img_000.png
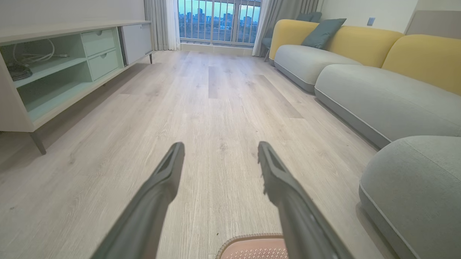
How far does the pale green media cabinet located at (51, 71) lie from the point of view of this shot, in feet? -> 2.6 feet
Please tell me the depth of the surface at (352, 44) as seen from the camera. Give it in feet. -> 6.7 feet
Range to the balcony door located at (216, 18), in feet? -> 11.5 feet
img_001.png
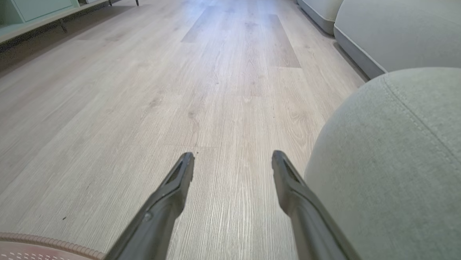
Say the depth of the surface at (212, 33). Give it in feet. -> 4.7 feet
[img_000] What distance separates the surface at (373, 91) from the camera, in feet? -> 3.7 feet
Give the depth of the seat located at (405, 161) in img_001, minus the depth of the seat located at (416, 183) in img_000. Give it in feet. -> -1.1 feet
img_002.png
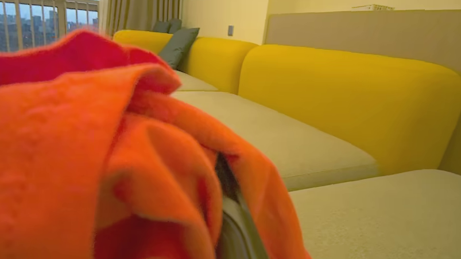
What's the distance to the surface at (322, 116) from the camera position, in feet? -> 3.9 feet
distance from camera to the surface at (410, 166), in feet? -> 3.1 feet
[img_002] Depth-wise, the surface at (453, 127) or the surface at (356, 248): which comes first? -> the surface at (356, 248)
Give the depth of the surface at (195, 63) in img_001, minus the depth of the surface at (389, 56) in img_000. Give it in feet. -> -1.9 feet
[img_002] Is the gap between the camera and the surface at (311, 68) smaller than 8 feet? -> yes
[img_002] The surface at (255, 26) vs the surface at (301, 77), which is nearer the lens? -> the surface at (301, 77)
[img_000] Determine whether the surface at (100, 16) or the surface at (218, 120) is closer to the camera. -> the surface at (218, 120)
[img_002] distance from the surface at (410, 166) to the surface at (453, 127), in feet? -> 0.6 feet
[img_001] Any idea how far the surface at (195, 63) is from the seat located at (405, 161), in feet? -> 3.3 feet
